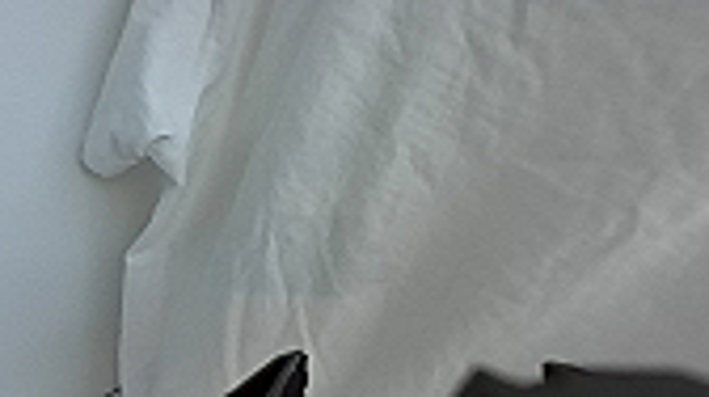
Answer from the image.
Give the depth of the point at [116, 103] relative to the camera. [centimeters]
24.2 cm
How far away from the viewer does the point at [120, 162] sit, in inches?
10.0 in
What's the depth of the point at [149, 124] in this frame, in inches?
9.1 in
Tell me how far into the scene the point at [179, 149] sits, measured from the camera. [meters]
0.243 m
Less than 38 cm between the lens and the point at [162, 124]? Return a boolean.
true
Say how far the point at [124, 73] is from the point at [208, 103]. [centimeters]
5.2 cm
